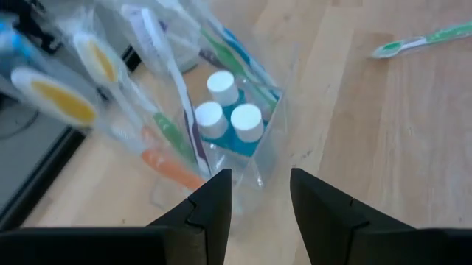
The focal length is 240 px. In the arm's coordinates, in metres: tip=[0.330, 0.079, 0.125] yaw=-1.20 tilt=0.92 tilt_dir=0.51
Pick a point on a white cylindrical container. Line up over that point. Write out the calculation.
White cylindrical container: at (246, 116)
Where the gripper would land: (274, 230)
Gap right in the image ≈ -0.011 m
Gap up in the image ≈ 0.060 m
Image right, in the arm's axes = (cos(yaw), sin(yaw)) = (cos(-1.20), sin(-1.20)) = (0.362, -0.932)
Image up, in the arm's axes = (-sin(yaw), cos(yaw)) = (0.932, 0.362)
Move = gap right × image right + gap up × image up = -0.011 × (0.362, -0.932) + 0.060 × (0.932, 0.362) = (0.052, 0.032) m
New position = tip + move = (0.330, 0.079) + (0.052, 0.032) = (0.382, 0.111) m
Distance to move = √(0.052² + 0.032²) = 0.061 m
Lined up before moving (within 0.02 m)? 0.061 ≥ 0.02, so no
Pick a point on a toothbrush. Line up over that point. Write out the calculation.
Toothbrush: at (459, 32)
Where the gripper would land: (274, 230)
Gap right in the image ≈ 0.231 m
Gap up in the image ≈ 0.207 m
Image right, in the arm's axes = (cos(yaw), sin(yaw)) = (cos(-1.20), sin(-1.20)) = (0.362, -0.932)
Image up, in the arm's axes = (-sin(yaw), cos(yaw)) = (0.932, 0.362)
Move = gap right × image right + gap up × image up = 0.231 × (0.362, -0.932) + 0.207 × (0.932, 0.362) = (0.277, -0.140) m
New position = tip + move = (0.330, 0.079) + (0.277, -0.140) = (0.607, -0.061) m
Distance to move = √(0.277² + (-0.140)²) = 0.310 m
Lined up before moving (within 0.02 m)? 0.310 ≥ 0.02, so no
